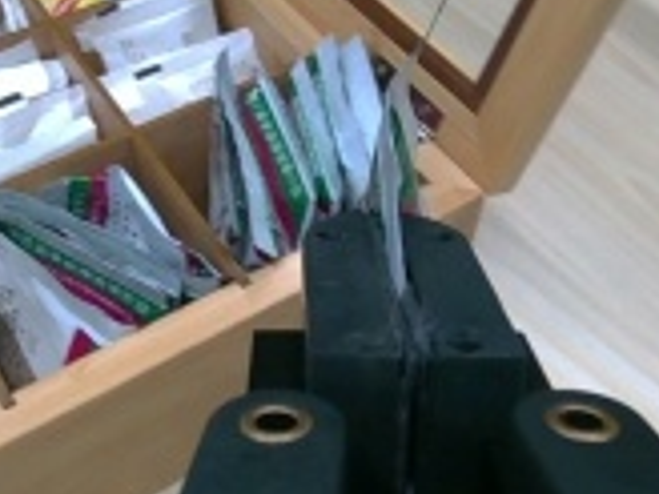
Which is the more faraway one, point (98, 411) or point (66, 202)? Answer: point (66, 202)
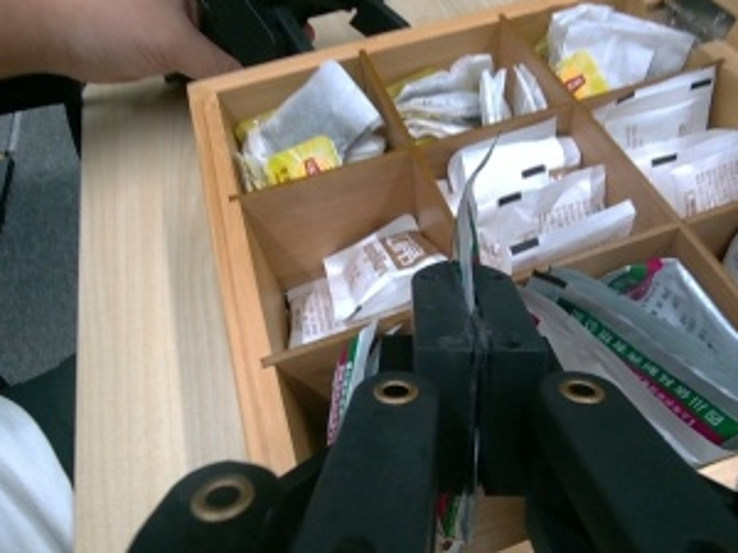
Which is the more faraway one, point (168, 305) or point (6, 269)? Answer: point (6, 269)
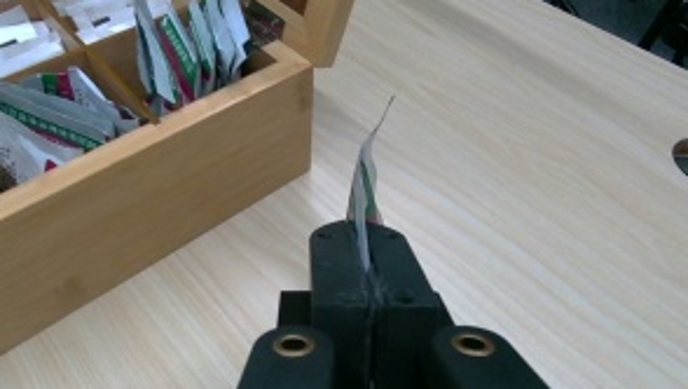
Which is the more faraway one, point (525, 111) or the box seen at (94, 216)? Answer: point (525, 111)
